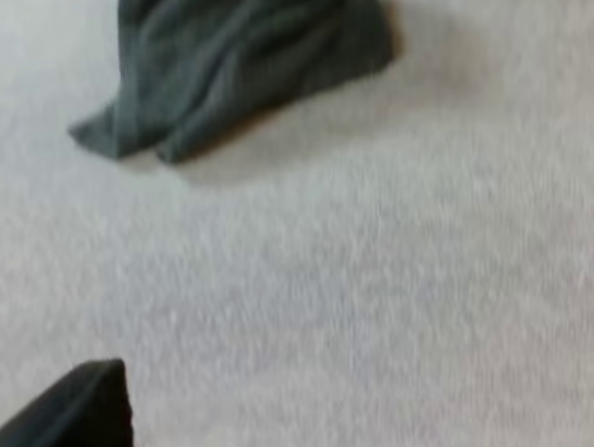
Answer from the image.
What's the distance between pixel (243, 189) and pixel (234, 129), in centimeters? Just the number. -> 5
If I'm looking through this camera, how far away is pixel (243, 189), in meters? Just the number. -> 0.50
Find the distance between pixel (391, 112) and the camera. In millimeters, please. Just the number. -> 517
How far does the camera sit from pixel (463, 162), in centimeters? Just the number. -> 47
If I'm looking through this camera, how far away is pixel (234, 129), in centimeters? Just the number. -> 53
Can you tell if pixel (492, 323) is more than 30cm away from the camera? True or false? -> True
